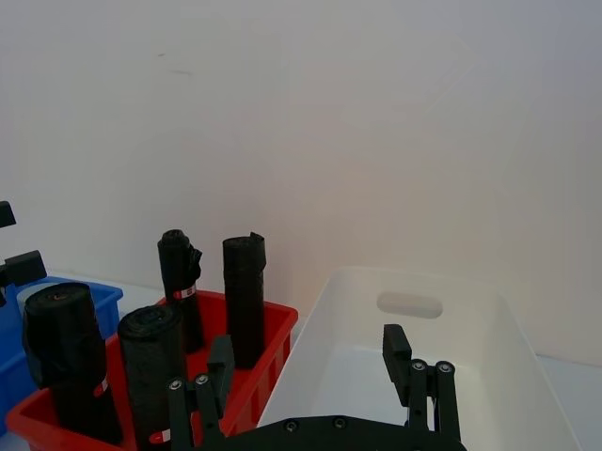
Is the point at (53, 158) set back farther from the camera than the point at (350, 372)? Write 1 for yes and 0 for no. 1
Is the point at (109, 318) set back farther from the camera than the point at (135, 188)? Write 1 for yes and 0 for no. 0
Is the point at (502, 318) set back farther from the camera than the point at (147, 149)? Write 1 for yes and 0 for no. 0
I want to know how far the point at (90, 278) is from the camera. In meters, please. 0.679 meters
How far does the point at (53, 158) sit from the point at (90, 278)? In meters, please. 0.222 meters
